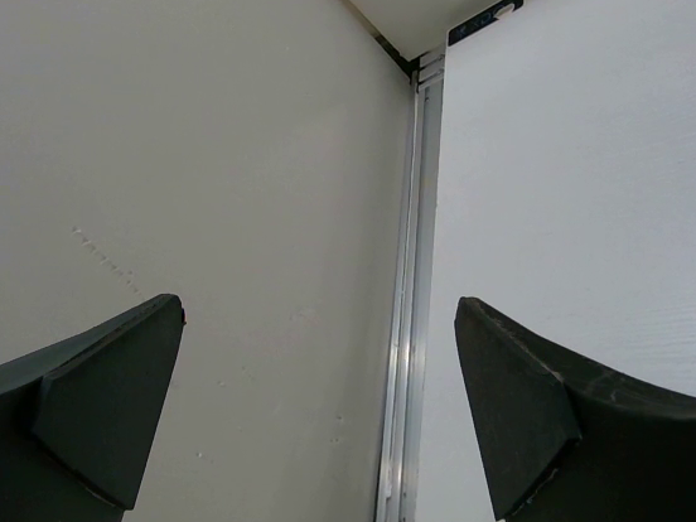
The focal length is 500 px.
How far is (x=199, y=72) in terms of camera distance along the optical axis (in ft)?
1.519

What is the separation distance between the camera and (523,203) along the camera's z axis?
49.9cm

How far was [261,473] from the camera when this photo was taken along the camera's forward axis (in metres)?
0.433

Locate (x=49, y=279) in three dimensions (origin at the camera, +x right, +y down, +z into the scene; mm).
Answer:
(-203, 12, 330)

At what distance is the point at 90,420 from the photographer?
96 mm

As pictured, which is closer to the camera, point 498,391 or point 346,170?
point 498,391

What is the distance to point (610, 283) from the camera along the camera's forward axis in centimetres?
41.0

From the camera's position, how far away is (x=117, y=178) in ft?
1.246

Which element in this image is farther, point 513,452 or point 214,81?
point 214,81

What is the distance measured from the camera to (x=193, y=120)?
1.462 ft

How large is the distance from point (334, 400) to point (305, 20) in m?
0.454

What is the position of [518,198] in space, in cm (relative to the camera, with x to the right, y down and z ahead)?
(17.4, -6.4, 50.7)

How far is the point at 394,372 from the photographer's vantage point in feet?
1.912

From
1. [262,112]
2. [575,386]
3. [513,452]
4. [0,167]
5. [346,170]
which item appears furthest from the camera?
[346,170]

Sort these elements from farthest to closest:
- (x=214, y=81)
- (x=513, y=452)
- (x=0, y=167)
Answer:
(x=214, y=81) → (x=0, y=167) → (x=513, y=452)

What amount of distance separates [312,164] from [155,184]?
20.3 centimetres

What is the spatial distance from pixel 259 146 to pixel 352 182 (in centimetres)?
14.8

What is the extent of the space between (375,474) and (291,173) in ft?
1.123

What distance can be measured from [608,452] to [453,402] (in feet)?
1.376

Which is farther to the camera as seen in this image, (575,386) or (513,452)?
(513,452)

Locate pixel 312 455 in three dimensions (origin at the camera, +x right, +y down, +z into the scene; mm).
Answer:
(-35, 189, 482)

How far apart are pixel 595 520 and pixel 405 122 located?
28.12 inches

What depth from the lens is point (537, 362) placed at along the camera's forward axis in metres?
0.092
